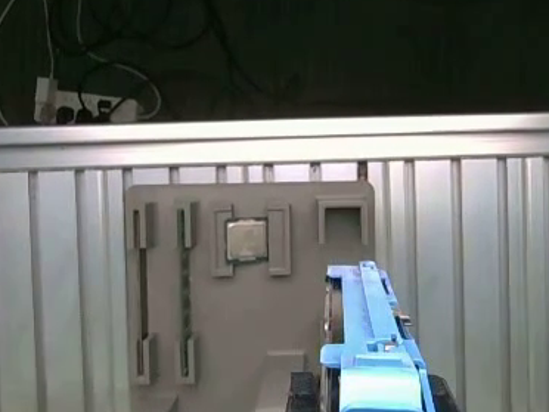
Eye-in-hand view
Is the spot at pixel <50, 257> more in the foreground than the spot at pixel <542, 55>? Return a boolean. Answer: true
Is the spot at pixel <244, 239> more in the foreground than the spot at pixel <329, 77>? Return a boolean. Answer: true
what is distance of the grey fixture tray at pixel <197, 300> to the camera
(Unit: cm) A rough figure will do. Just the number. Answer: 50
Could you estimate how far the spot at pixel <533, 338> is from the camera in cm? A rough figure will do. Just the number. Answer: 49
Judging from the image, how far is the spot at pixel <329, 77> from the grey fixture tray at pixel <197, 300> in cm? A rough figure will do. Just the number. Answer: 91
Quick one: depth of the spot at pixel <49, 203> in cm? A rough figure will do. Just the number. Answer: 52
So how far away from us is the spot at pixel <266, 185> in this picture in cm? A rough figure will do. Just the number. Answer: 49
